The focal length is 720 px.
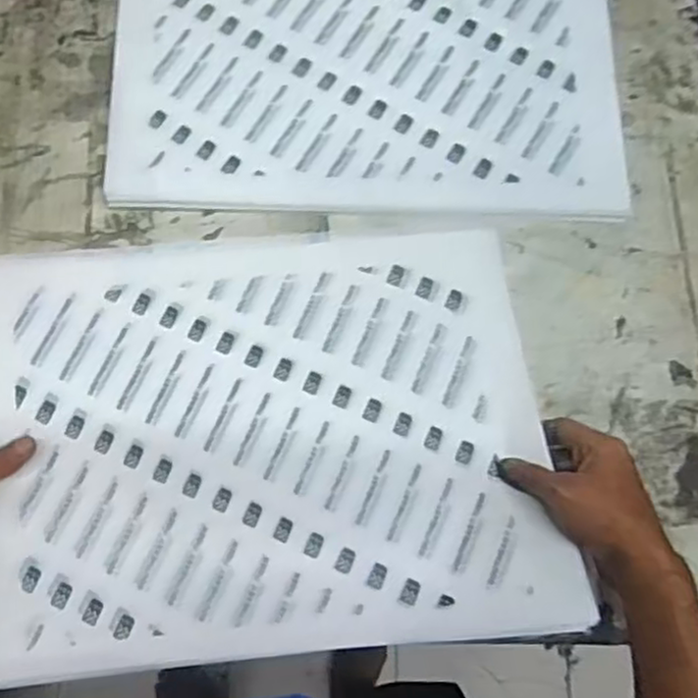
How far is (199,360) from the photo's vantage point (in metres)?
0.584

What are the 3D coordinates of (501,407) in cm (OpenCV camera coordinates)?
(11.2, 4.9, 60.9)

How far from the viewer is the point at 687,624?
480 millimetres

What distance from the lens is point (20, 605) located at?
487 millimetres

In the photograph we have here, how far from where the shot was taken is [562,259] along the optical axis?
0.663m

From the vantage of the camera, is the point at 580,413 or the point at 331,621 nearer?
the point at 331,621

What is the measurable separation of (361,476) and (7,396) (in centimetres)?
28.9

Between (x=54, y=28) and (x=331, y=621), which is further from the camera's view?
(x=54, y=28)

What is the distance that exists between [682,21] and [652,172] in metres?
0.161

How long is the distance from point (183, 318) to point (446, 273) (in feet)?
0.742

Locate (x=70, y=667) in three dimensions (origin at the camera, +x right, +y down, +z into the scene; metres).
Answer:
(-0.205, 0.232, 0.488)

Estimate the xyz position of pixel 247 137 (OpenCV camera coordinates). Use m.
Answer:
(-0.095, -0.183, 0.629)

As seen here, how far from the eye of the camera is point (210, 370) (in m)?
0.583

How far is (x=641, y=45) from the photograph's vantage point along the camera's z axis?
72.8 centimetres

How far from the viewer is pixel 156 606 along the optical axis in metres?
0.523

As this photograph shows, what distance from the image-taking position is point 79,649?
49.3 cm

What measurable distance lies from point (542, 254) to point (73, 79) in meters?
0.446

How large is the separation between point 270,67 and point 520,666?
109.4 cm

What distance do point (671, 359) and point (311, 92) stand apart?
14.85 inches

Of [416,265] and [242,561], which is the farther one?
[416,265]

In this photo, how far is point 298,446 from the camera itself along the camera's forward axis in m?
0.577
